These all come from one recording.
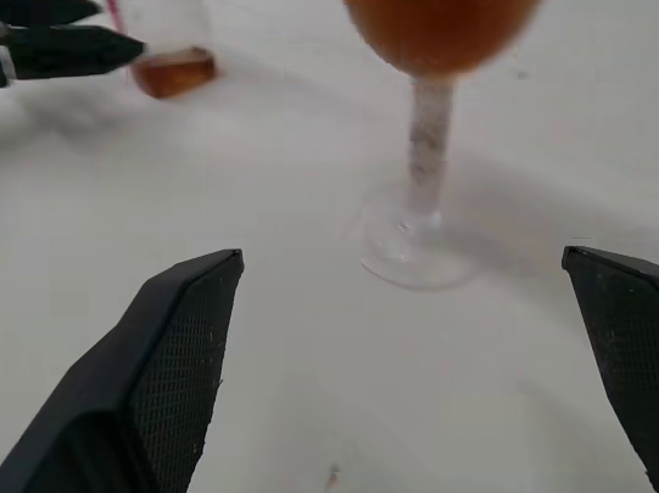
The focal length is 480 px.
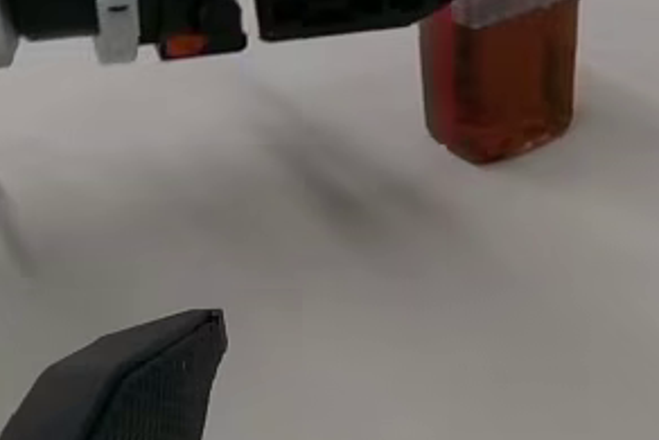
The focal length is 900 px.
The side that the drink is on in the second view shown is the right.
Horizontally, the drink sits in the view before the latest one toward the left.
